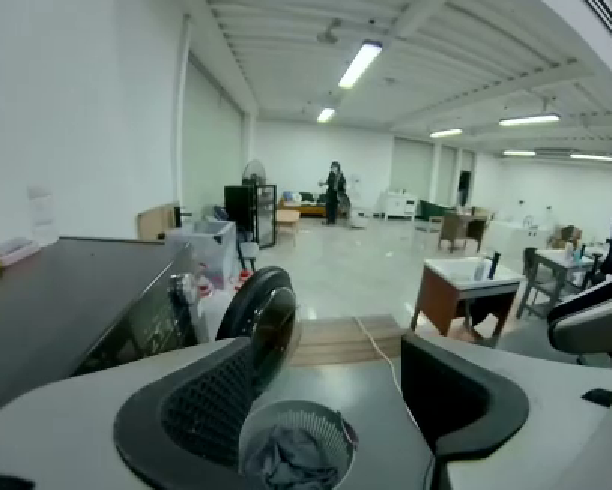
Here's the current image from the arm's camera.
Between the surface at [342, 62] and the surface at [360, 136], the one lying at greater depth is the surface at [360, 136].
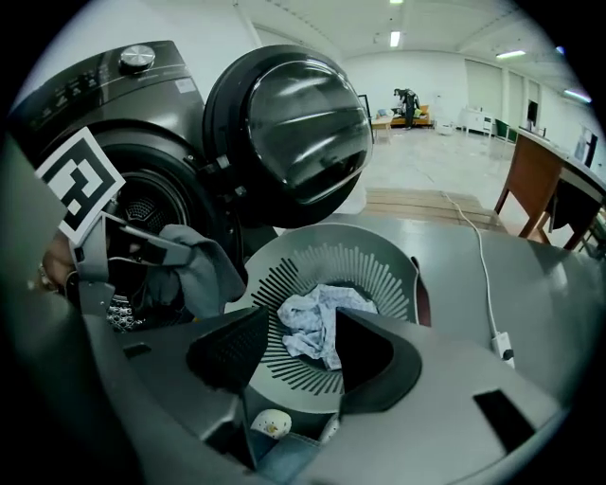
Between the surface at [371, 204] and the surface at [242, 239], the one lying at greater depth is the surface at [371, 204].
